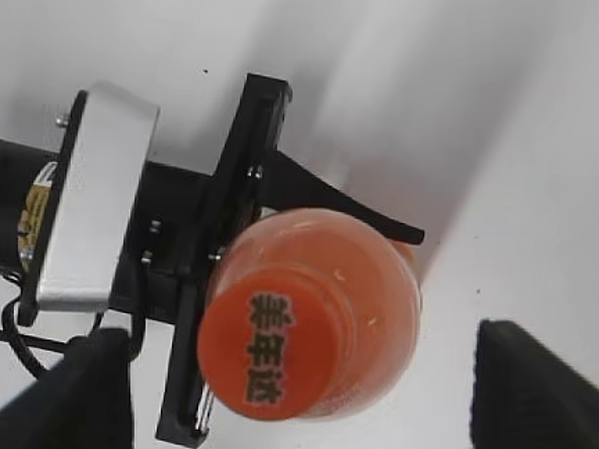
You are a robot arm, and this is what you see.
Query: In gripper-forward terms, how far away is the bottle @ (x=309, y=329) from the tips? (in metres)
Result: About 0.012 m.
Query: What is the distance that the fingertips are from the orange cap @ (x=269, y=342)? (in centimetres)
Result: Looks like 1.3 cm.
